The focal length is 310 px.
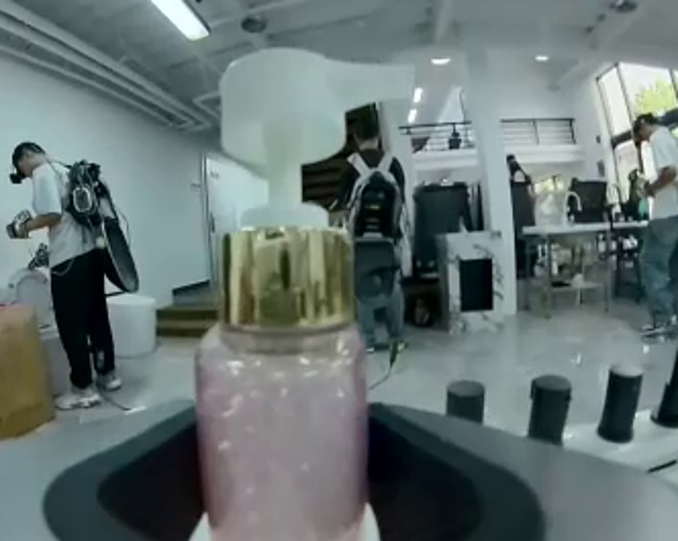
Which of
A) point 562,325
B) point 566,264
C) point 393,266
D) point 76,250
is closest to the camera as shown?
point 76,250

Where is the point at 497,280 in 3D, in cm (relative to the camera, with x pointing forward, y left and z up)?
(245.7, -130.8, -9.4)

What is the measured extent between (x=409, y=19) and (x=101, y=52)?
2863 mm

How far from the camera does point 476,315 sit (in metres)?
2.509

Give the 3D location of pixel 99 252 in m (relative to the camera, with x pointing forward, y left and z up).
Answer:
(1.434, 1.355, 0.089)

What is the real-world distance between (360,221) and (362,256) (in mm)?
230

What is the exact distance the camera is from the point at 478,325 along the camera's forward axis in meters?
2.518

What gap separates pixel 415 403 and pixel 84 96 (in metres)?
3.690

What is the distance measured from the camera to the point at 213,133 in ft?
14.791

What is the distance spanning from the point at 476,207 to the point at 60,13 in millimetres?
4401

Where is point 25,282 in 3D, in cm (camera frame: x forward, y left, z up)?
(147.8, 212.1, -12.3)

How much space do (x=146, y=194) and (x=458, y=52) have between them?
3.753m

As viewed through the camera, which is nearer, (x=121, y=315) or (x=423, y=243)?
(x=121, y=315)

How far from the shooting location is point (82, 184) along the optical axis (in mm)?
1336

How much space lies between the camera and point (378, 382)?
1.775m

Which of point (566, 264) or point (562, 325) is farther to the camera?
point (566, 264)

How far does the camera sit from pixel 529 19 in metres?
2.395

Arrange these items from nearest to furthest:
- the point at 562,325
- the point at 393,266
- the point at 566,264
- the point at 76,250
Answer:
1. the point at 76,250
2. the point at 393,266
3. the point at 562,325
4. the point at 566,264

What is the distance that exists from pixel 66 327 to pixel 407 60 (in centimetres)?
362.6

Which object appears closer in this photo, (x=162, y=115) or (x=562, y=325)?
(x=562, y=325)

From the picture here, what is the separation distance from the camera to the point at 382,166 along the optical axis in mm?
1946

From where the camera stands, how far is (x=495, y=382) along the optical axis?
1.676m

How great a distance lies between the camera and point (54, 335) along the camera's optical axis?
1.432 meters
